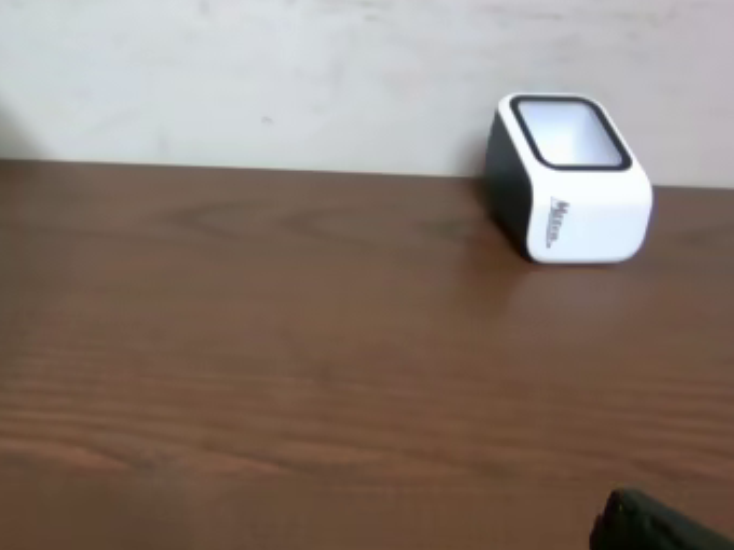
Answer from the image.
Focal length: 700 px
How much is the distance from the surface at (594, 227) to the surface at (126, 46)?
38.0 centimetres
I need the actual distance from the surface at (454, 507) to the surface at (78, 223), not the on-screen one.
33.2 centimetres
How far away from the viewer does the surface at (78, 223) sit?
48.9 centimetres
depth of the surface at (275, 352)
39.5 centimetres
